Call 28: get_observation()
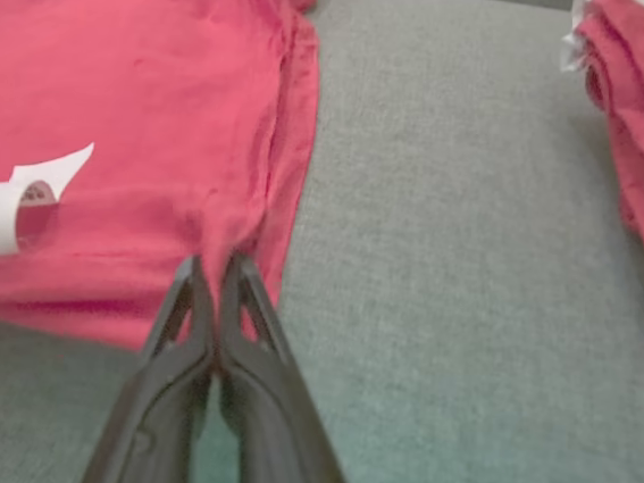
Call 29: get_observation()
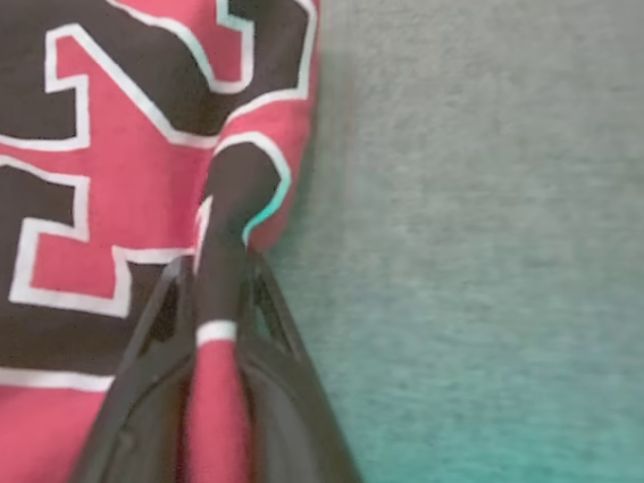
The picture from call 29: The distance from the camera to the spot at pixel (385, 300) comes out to 0.11m.
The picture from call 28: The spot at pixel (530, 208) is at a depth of 0.21m.
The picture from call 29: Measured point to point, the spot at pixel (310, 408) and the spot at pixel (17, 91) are 0.09m apart.
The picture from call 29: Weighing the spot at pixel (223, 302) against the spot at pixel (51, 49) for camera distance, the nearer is the spot at pixel (223, 302).
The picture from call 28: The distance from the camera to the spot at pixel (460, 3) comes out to 0.33m.
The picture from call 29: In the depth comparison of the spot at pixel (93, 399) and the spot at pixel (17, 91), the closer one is the spot at pixel (93, 399).
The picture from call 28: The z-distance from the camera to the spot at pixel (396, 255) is 0.19m.
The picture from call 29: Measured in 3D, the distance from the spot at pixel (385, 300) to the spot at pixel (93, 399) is 0.05m.
